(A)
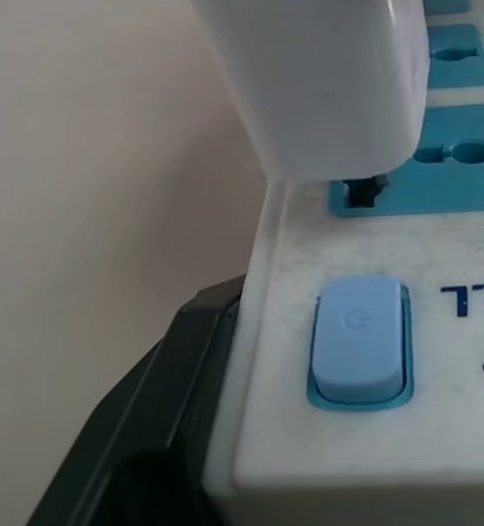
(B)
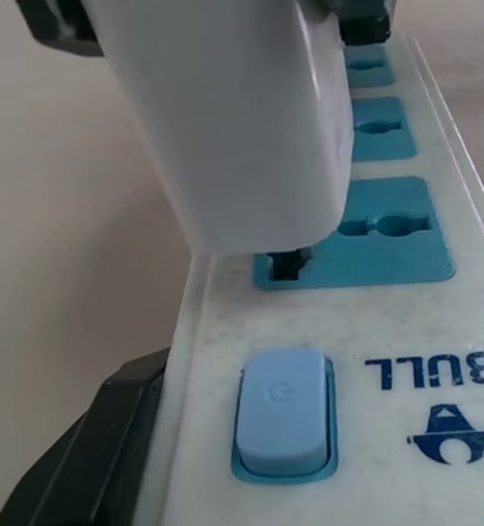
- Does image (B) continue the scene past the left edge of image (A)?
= no
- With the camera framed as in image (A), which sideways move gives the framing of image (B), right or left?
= right
